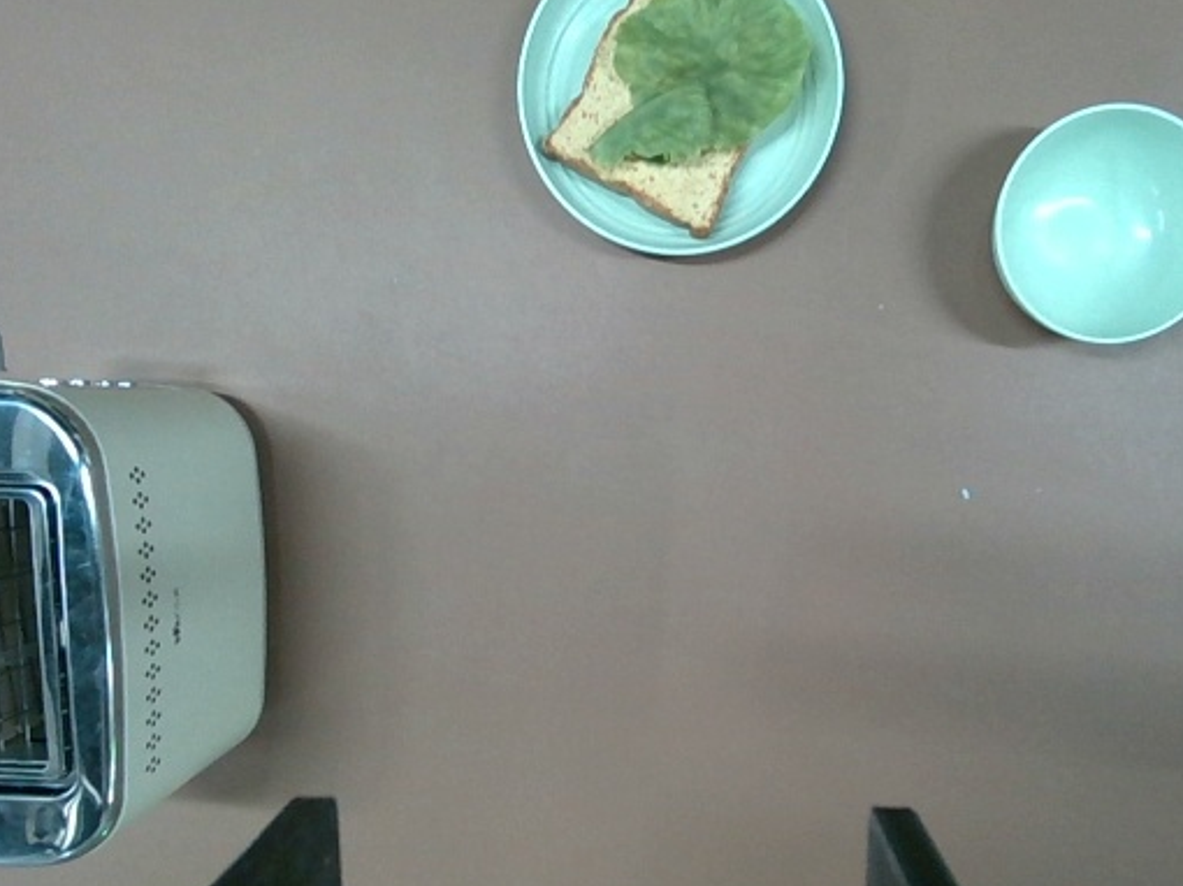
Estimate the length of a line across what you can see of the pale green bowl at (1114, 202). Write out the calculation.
Physical span: about 13.9 cm
Opposite edges: (1113, 103), (1113, 342)
Apparent span = 342 - 103 = 239 px
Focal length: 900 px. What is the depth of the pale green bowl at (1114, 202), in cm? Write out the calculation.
Depth = focal length * physical span / apparent span = 900 * 13.9 / 239 = 52.3 cm
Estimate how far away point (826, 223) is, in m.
0.578
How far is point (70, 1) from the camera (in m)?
0.582
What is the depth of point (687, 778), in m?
0.624
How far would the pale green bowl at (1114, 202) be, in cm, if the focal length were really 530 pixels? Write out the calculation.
Depth = focal length * physical span / apparent span = 530 * 13.9 / 239 = 30.8 cm
